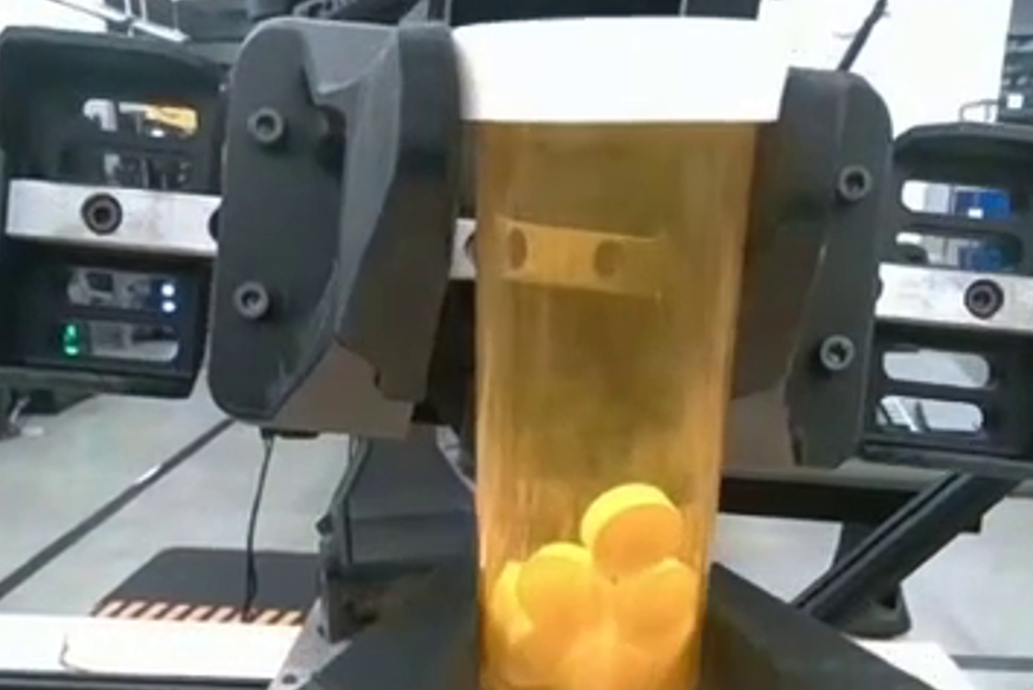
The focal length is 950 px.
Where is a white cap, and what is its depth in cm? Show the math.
Pixel: (554, 71)
Edges: (461, 71), (787, 71)
Apparent size = 787 - 461 = 326 px
Actual size ≈ 2.5 cm
Distance = focal length × actual size / apparent size = 950 × 2.5 / 326 = 7.3 cm
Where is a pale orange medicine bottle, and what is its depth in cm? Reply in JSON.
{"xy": [618, 103], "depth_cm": 7.1}
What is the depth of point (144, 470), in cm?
371.3
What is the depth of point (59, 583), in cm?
269.2
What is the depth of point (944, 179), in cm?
15.6
